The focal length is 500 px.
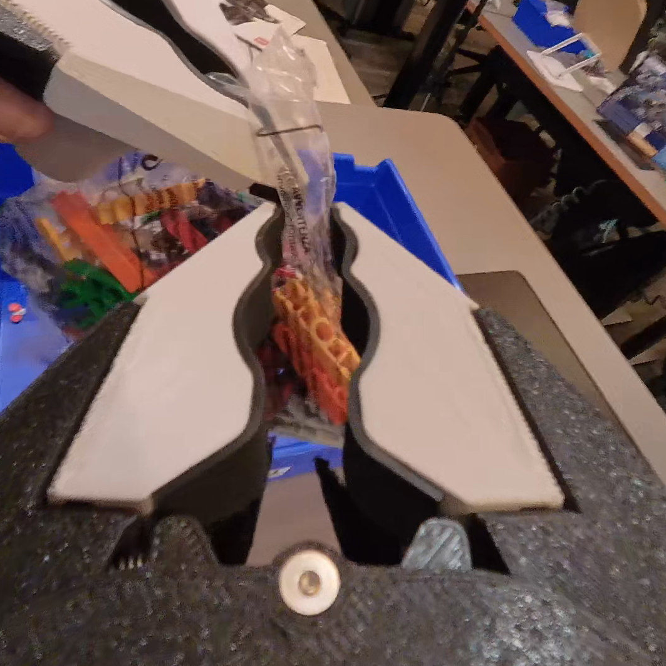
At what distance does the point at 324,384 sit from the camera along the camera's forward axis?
6.12 inches

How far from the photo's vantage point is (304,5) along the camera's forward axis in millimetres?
959

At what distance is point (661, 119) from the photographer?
5.229ft

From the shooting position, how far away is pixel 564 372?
19.42 inches

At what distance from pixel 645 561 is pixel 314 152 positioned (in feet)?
0.332

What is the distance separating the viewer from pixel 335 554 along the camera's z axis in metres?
0.060

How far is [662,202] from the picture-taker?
148.3 centimetres

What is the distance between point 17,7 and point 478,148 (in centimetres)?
241.8

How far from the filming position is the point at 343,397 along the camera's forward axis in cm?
15.1

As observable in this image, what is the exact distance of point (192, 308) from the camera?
3.67 inches

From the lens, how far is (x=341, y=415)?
0.155m

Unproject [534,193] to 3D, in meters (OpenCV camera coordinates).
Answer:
(1.079, -0.765, 2.671)

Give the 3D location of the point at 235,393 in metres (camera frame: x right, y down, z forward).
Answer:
(-0.015, 0.009, 0.079)

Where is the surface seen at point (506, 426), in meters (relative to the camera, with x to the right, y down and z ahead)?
(0.025, 0.013, 0.076)
